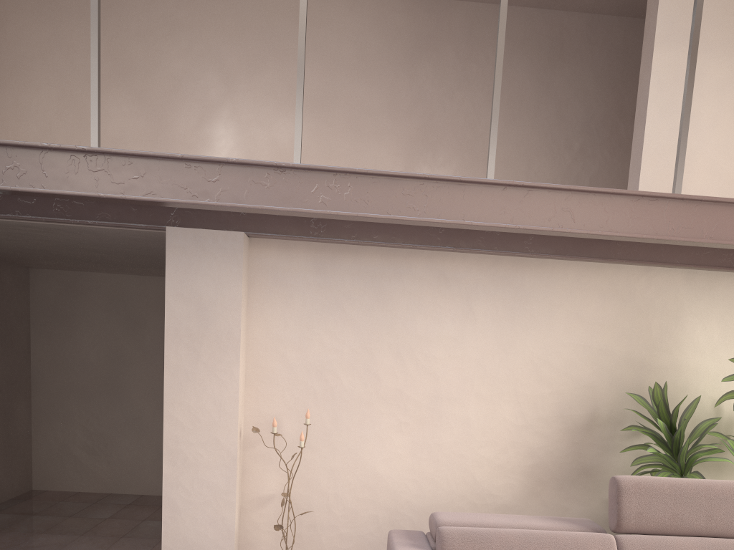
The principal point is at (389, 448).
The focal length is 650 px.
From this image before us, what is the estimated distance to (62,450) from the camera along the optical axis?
604 centimetres

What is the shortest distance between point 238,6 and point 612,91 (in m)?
3.06

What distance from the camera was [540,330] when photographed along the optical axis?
12.3 ft

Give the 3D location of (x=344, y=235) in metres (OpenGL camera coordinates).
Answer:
(-0.25, 1.17, -3.58)

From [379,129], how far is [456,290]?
2.35 m

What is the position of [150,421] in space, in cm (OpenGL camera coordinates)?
(-222, 25, -605)

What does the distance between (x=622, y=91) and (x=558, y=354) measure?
9.82 feet

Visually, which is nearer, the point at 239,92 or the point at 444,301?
the point at 444,301

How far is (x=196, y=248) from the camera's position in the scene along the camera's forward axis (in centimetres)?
339

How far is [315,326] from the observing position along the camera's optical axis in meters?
3.66

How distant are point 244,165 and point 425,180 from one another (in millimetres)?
798

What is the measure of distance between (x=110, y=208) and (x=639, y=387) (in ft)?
10.3

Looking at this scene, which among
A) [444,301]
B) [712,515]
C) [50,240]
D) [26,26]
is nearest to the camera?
[712,515]

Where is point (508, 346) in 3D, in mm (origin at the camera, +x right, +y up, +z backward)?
(687, 588, -3736)

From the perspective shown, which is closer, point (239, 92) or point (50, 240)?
point (50, 240)

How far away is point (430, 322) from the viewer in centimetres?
369

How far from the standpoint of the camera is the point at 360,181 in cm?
289

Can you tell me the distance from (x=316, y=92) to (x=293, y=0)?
2.26 ft

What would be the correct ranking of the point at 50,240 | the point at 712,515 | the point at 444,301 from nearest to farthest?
1. the point at 712,515
2. the point at 444,301
3. the point at 50,240

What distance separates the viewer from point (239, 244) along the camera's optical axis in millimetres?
3397

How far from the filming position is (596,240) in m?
3.67

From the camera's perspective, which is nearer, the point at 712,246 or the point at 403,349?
the point at 712,246

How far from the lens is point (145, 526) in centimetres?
508
